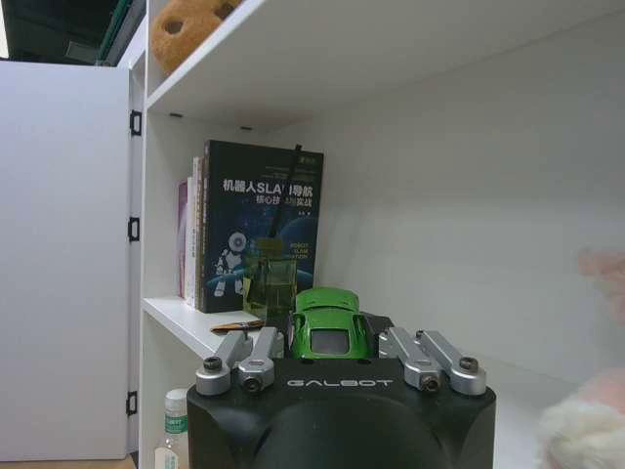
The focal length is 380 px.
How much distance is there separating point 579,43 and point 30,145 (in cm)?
181.7

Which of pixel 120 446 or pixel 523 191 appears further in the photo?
pixel 120 446

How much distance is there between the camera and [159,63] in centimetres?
60.6

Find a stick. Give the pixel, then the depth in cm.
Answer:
(282, 196), 54.3 cm

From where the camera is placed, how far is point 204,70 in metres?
0.475

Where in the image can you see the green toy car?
(330,320)

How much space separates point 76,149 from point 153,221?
1.196 meters

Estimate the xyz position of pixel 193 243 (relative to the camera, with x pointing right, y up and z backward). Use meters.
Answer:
(-0.180, -0.010, -0.606)

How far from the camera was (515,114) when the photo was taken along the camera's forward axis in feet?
1.246

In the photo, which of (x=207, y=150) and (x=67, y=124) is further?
(x=67, y=124)

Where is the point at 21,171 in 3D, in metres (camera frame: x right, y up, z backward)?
(-1.153, 0.267, -1.528)

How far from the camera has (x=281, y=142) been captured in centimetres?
74.0

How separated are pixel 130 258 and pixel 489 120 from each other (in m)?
1.624

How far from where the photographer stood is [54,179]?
1581 mm

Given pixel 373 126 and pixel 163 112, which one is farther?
pixel 163 112

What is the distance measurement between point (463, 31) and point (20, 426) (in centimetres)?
217.9

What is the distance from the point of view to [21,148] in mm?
1512

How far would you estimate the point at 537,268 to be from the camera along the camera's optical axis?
362 millimetres

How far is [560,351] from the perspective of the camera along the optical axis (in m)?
0.345
